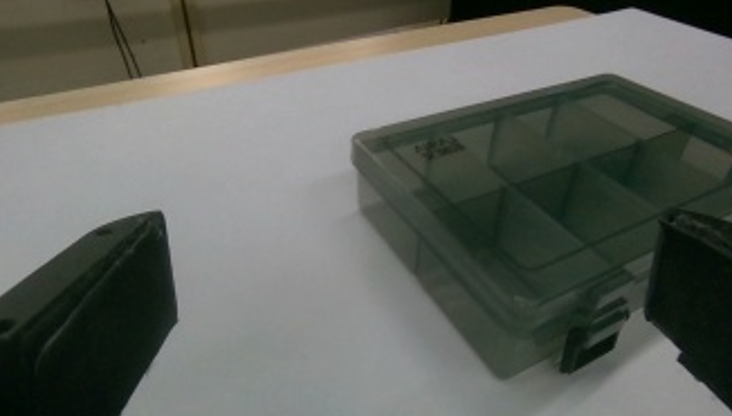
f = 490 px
How much distance separates the camera from the small dark label at pixel <438, 149>, in centimetres?
24.8 centimetres
How much distance separates the camera from the surface at <445, 131>, in centimetres?
27.6 centimetres
How much distance separates the camera from the surface at <582, 210>, in centimetres?
24.0 centimetres
How much distance separates the camera from the surface at <295, 230>, in centimetres?
26.3 centimetres
